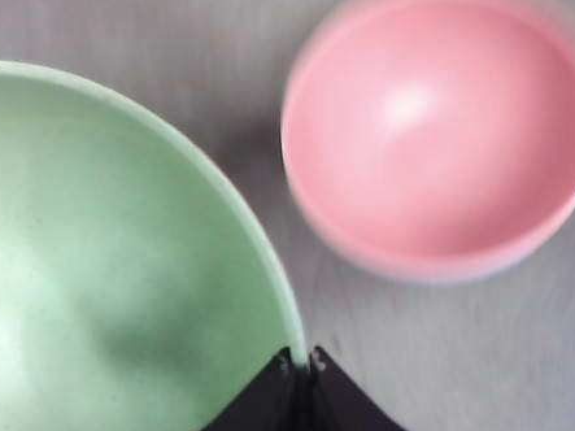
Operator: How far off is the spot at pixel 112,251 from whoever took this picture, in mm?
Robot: It's roughly 178 millimetres from the lens.
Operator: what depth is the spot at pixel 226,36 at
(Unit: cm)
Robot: 42.3 centimetres, roughly.
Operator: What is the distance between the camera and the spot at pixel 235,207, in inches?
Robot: That's 5.8 inches.
